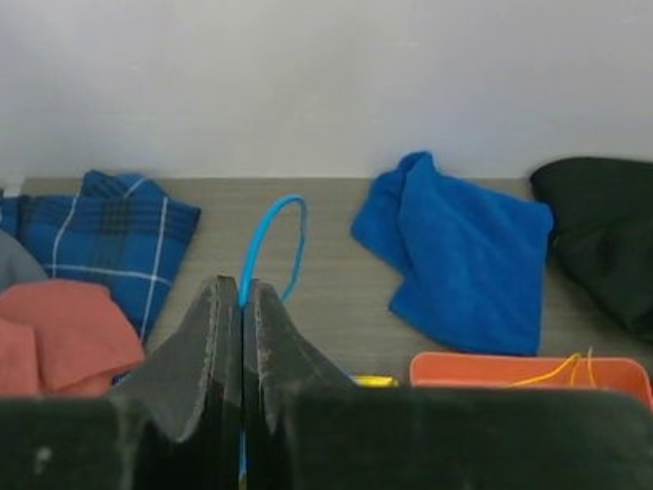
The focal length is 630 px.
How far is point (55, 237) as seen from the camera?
0.619 metres

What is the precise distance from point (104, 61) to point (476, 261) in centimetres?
39.6

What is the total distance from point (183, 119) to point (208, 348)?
57.2cm

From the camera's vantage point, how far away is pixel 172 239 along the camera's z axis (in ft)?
2.089

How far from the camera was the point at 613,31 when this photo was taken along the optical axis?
1.743 feet

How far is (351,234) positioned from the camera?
2.191 feet

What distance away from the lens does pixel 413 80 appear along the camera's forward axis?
582 mm

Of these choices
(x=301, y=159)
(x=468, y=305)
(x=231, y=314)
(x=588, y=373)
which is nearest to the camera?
(x=231, y=314)

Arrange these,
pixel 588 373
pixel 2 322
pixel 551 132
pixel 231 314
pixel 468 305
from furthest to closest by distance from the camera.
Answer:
pixel 551 132 > pixel 468 305 > pixel 588 373 > pixel 2 322 > pixel 231 314

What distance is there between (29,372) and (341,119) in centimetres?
37.0

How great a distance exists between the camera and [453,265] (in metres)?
0.595

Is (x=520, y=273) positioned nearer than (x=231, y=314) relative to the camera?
No

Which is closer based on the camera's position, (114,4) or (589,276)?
(114,4)

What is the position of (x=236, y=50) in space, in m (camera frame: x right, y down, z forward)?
(-0.082, -0.175, 0.554)

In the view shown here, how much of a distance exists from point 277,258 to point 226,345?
22.12 inches

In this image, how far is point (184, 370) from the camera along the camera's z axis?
0.088m

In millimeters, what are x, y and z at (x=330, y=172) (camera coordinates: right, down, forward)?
(3, -81, 704)

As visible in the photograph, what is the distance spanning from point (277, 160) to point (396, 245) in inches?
6.34

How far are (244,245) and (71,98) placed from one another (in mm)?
235

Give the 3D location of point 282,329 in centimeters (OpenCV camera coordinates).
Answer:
(-0.8, 1.4, 10.8)

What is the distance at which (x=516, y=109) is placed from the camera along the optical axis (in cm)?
61.3

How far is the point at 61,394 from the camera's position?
518 millimetres
